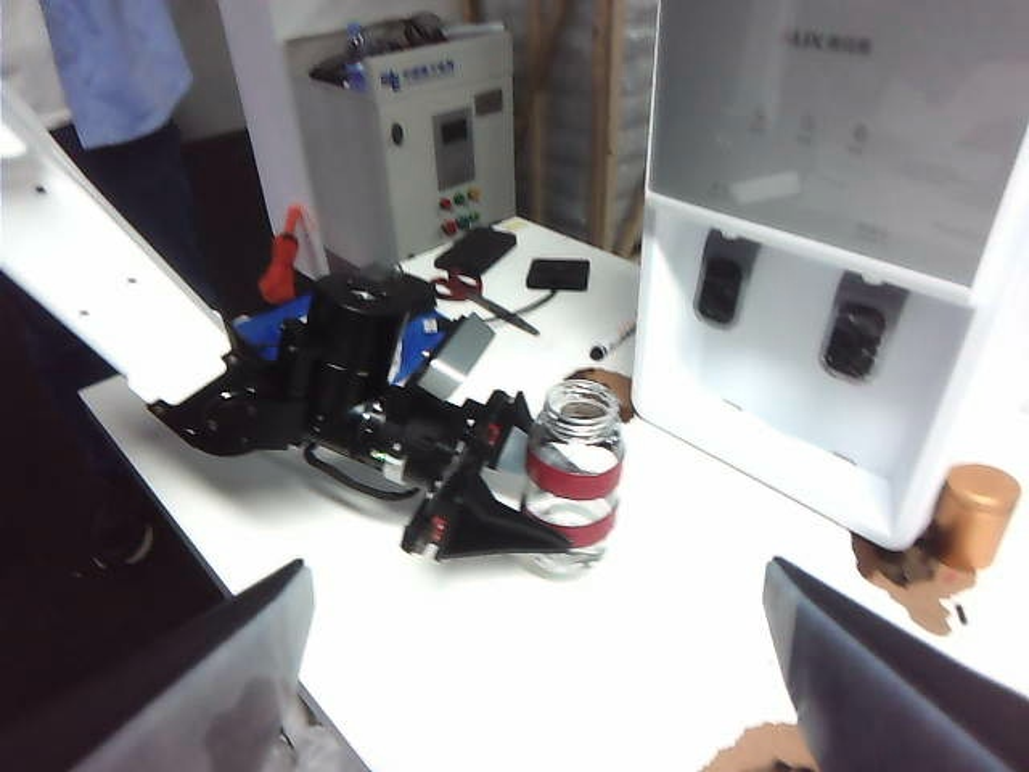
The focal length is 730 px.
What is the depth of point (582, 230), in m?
2.488
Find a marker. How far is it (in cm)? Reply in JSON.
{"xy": [602, 349], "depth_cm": 76.5}
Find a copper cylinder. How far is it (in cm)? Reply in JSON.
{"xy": [976, 502], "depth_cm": 50.3}
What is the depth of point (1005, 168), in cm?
37.2
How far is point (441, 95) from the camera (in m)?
1.950
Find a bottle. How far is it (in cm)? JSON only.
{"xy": [576, 449], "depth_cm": 45.8}
